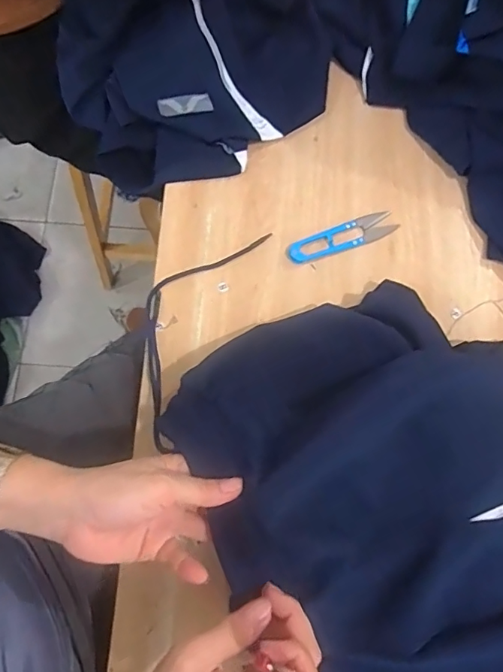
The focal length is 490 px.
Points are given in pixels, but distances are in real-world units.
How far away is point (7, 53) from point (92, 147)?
0.436 feet

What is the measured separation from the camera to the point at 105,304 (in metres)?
1.31

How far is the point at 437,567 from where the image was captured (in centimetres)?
37.4

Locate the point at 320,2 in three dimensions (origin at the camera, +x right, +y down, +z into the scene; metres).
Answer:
(0.077, -0.375, 0.553)

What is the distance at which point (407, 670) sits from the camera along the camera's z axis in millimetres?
368

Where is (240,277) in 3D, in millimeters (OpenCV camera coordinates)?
(-11, -60, 503)

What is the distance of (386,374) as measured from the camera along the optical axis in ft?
1.33

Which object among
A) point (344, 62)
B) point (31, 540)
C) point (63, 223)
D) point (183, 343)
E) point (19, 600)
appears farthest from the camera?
point (63, 223)

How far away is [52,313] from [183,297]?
0.93 metres

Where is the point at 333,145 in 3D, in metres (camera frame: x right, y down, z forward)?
(0.091, -0.210, 0.543)

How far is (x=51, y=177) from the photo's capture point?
138.1cm

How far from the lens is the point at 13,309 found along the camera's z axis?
1242 millimetres

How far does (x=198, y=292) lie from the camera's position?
1.633ft

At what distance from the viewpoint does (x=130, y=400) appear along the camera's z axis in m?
0.49

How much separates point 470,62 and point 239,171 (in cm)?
25.2

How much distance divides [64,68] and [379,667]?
25.69 inches

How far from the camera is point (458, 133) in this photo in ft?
1.70

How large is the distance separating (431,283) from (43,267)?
1.13 meters

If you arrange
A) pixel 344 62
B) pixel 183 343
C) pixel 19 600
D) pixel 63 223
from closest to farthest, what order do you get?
1. pixel 19 600
2. pixel 183 343
3. pixel 344 62
4. pixel 63 223

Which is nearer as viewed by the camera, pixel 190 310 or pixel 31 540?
pixel 31 540

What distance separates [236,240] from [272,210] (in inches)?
2.07

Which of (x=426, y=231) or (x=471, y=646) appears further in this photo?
(x=426, y=231)

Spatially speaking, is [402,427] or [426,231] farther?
[426,231]
